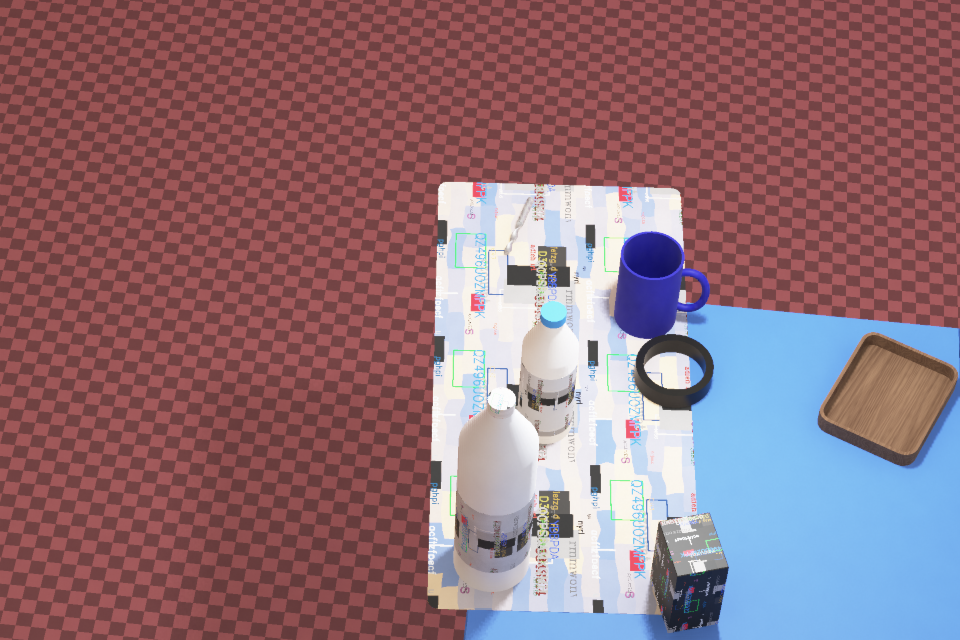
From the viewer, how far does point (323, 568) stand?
4117mm

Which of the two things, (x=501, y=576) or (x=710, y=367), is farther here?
(x=710, y=367)

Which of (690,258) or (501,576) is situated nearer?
(501,576)

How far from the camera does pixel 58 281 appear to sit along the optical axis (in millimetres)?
4466

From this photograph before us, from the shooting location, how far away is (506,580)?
9.738 ft

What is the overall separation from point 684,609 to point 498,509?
9.85 inches

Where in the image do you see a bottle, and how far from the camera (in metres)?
[549,374], 3.008 metres

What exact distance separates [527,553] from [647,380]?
1.006 ft

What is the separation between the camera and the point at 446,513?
119.97 inches

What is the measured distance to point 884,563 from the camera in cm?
302.3

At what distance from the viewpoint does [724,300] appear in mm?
4487

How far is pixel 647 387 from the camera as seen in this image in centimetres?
314.7

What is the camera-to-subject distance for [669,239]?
3175 mm

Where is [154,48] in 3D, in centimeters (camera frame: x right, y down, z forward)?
(-60.4, -50.4, 482.1)

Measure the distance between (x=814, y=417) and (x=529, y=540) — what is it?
426 mm

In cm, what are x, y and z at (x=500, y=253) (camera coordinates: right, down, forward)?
(2.6, -8.4, 329.9)

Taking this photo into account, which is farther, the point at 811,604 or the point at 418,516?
the point at 418,516

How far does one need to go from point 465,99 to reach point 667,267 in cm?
160.9
